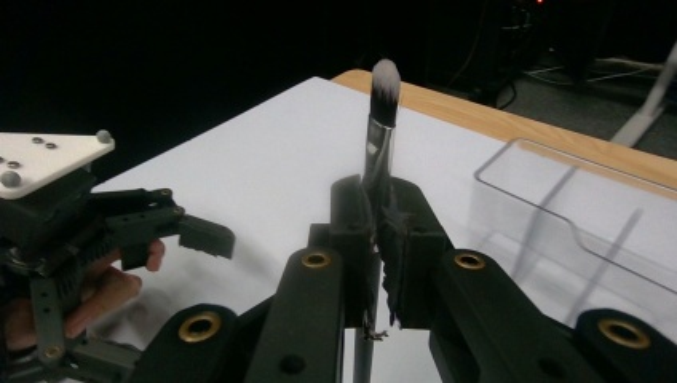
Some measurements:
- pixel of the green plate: green plate not visible
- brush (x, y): [380, 147]
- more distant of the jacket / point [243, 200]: not visible
